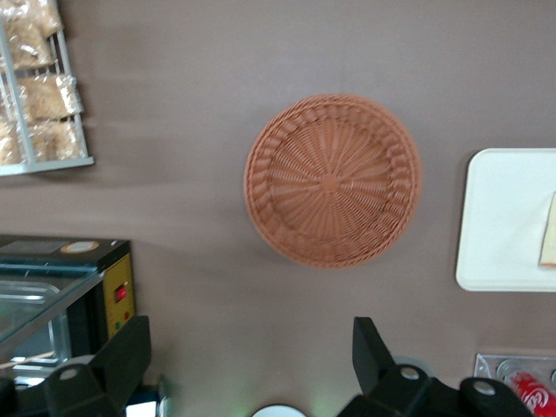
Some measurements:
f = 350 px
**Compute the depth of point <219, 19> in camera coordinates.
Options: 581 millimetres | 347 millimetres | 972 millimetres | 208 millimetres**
581 millimetres

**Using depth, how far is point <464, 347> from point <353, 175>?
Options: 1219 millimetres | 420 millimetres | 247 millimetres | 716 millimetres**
420 millimetres

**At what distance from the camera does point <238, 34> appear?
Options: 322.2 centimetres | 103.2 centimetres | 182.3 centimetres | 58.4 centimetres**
58.4 centimetres

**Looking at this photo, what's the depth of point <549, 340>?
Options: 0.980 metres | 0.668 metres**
0.668 metres

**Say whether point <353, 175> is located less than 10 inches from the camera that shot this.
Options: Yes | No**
No

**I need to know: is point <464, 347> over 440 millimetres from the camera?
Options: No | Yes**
Yes

